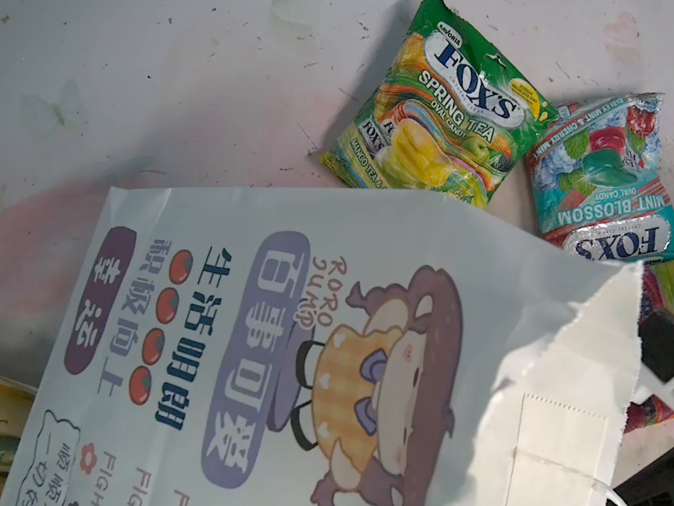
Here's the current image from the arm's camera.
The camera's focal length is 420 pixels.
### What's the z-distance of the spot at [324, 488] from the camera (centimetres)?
11.7 centimetres

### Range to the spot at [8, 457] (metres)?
0.277 metres

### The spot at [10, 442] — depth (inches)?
11.1 inches

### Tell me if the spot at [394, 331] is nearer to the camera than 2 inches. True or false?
False

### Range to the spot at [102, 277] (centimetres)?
23.2 centimetres

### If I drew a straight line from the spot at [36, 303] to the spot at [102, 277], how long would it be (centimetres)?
15.3 centimetres

